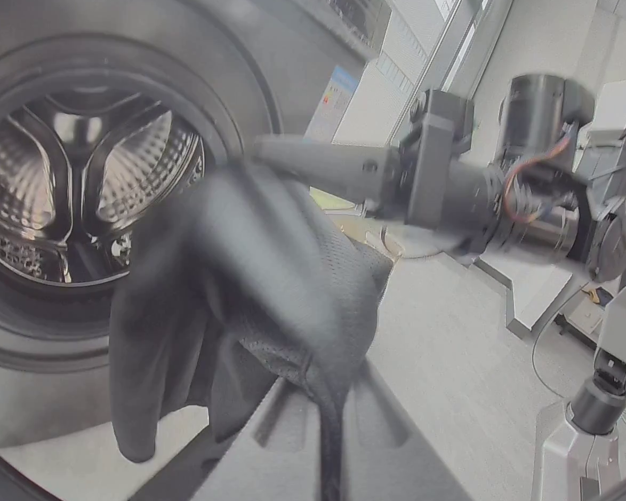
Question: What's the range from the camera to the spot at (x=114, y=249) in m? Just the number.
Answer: 0.517

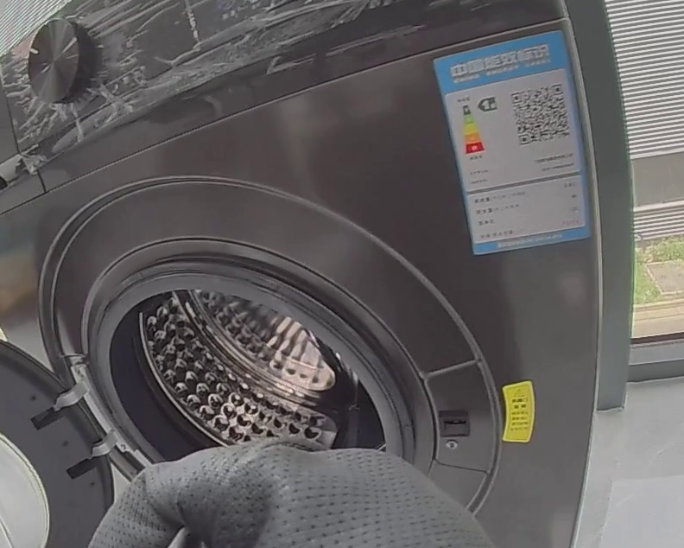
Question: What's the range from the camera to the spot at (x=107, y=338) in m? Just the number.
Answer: 0.383

